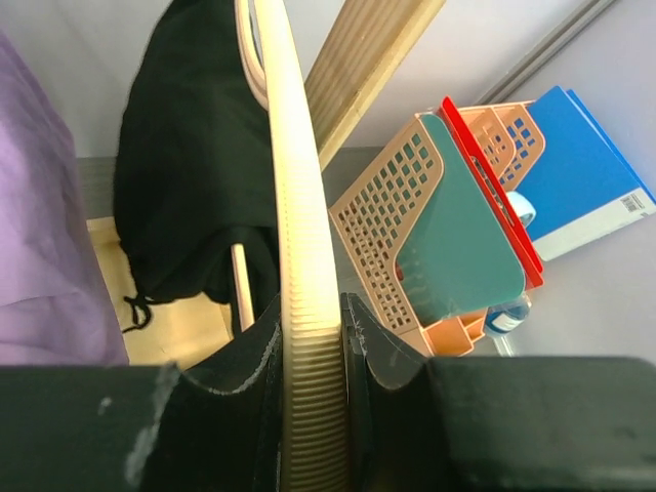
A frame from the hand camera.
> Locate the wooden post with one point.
(x=369, y=71)
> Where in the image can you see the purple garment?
(x=41, y=236)
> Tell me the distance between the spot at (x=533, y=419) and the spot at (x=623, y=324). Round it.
Roughly 81 centimetres.
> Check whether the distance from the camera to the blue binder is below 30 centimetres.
No.
